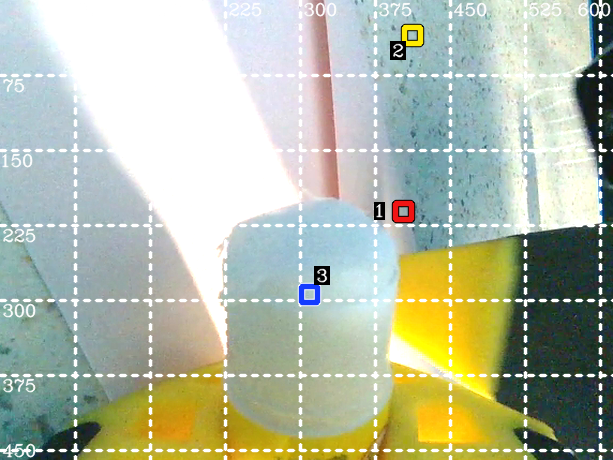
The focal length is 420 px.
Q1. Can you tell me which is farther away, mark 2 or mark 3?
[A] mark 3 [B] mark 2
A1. B

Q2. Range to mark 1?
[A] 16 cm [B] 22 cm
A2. A

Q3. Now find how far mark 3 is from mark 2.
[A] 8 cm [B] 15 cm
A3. B

